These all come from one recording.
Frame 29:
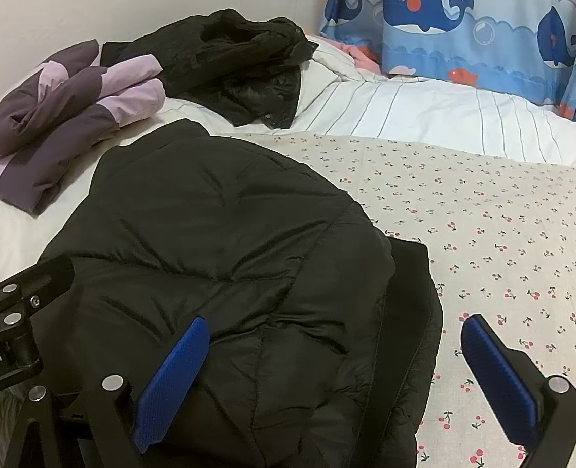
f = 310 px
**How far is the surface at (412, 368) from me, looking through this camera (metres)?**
I'd say 0.200 m.

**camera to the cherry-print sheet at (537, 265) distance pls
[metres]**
Maybe 0.325 m.

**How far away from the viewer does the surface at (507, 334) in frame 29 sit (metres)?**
0.266 m or so.

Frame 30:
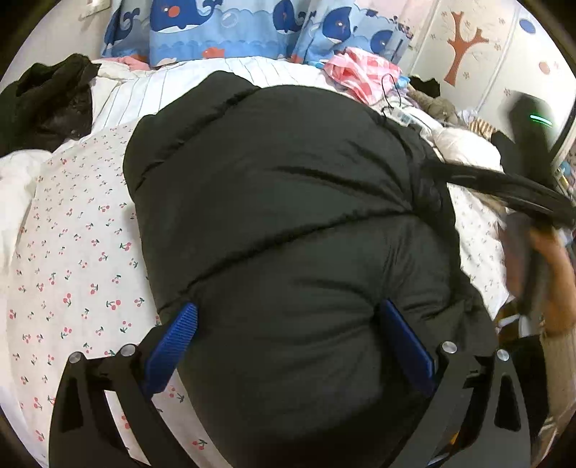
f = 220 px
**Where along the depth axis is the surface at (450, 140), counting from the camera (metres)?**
It's roughly 0.514 m from the lens.

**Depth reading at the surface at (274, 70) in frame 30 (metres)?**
About 0.655 m from the camera.

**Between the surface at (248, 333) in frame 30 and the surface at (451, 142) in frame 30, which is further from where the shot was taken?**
Probably the surface at (451, 142) in frame 30.

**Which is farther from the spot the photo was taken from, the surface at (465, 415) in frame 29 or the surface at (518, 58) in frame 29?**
The farther one is the surface at (518, 58) in frame 29.

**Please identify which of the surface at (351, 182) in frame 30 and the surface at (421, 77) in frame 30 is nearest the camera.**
Closer: the surface at (351, 182) in frame 30

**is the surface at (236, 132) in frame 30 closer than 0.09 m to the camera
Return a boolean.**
false

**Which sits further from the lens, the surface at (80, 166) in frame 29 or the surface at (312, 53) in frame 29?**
The surface at (312, 53) in frame 29 is further.

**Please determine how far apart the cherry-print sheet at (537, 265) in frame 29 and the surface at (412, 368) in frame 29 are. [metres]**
Roughly 0.285 m in a straight line.

